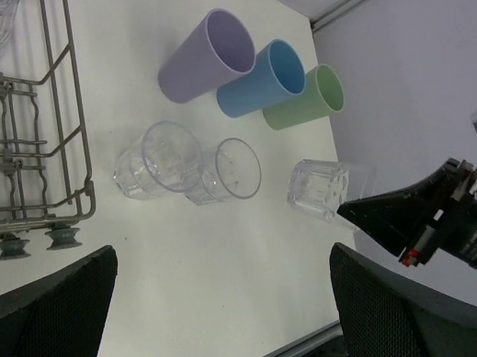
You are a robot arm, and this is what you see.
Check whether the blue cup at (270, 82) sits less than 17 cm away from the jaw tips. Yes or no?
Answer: No
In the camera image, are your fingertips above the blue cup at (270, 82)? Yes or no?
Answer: No
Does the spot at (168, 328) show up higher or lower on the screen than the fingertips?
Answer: Lower
